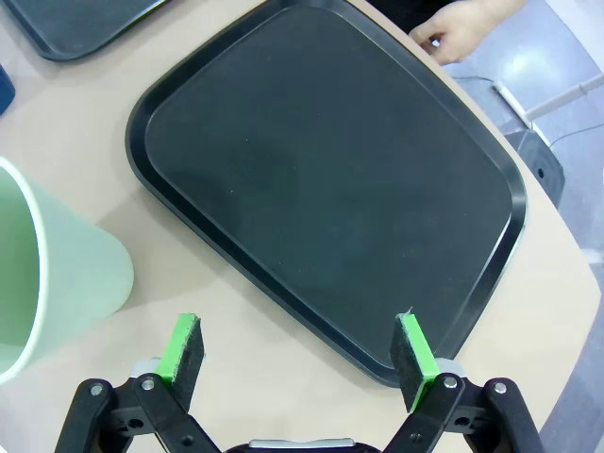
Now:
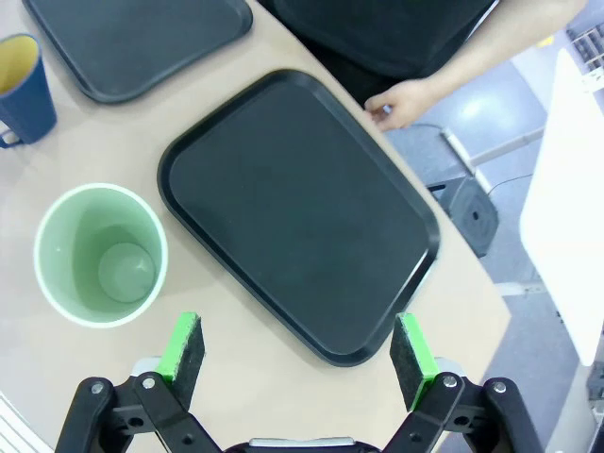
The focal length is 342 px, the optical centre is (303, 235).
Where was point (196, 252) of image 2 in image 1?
[187, 239]
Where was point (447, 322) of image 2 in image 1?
[536, 309]
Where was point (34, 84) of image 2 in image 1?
out of view
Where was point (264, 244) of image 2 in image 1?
[285, 220]
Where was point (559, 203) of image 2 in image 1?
out of view
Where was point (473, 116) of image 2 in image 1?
[523, 67]
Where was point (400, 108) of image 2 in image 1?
[452, 35]
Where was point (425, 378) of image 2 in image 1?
on the gripper
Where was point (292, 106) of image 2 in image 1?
[312, 31]
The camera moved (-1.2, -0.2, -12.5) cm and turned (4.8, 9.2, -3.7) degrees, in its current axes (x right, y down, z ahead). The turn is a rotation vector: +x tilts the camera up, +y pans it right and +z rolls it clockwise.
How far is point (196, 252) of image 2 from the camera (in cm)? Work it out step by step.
In image 1: (187, 239)
Lens distortion: small
Without the rotation = (187, 239) rotated by (-4.8, -9.2, 3.7) degrees = (120, 259)
Shift in x = 120 - 196 = -76 px
Pixels from centre = 120 - 303 = -183 px
Depth = (focal length * move right - pixels from centre * move ahead) / shift = (342 * (-1.2) - (-183) * (-12.5)) / (-76) = (-410.4 - 2287.5) / (-76) = -2697.9 / (-76) = 35.5 cm
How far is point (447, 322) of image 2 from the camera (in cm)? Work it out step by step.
In image 1: (536, 309)
Lens distortion: too large to triangulate
Depth ≈ 48.0 cm
